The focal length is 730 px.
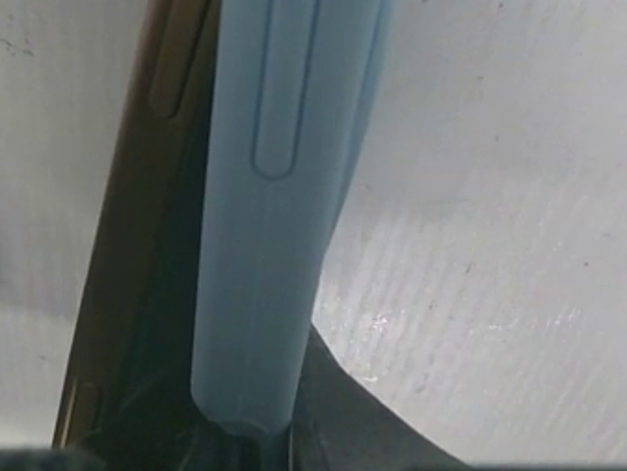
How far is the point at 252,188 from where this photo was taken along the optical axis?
67mm

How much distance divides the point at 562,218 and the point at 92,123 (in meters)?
0.10

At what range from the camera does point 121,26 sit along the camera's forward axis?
142 millimetres

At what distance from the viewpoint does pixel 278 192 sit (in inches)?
2.66

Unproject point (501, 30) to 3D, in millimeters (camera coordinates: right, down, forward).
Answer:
(35, -38, 137)

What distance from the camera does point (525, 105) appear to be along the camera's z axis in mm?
145

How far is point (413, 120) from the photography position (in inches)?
5.85

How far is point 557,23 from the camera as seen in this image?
13.6 cm

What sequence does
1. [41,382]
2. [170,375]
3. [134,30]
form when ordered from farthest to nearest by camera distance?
[41,382], [134,30], [170,375]

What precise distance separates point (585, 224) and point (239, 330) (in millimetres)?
106

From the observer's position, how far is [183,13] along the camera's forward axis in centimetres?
8.6

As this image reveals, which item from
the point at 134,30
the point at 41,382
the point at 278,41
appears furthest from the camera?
the point at 41,382

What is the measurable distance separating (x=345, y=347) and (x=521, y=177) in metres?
0.06

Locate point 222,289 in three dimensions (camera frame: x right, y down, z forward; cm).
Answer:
(-0.9, 0.5, 7.3)

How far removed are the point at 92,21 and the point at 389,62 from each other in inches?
2.34

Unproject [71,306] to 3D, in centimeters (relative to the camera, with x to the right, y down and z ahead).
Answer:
(-6.3, 1.8, 18.6)

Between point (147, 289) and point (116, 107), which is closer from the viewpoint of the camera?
point (147, 289)

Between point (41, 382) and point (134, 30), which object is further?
point (41, 382)

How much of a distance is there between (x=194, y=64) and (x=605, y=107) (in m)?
0.09

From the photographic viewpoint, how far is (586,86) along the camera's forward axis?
142 mm

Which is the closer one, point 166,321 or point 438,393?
point 166,321

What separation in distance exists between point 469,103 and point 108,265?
0.08 m

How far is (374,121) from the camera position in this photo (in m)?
0.15
